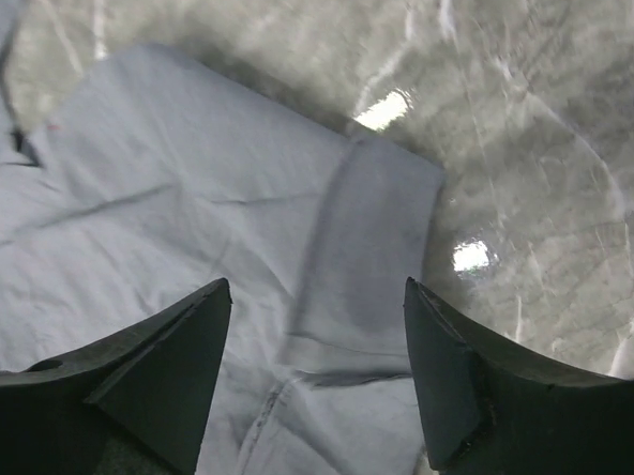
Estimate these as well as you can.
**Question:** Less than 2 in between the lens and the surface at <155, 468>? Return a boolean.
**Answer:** false

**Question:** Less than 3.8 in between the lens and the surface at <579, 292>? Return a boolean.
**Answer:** false

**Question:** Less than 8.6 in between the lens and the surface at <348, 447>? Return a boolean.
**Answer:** false

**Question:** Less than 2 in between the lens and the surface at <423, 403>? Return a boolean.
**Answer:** false

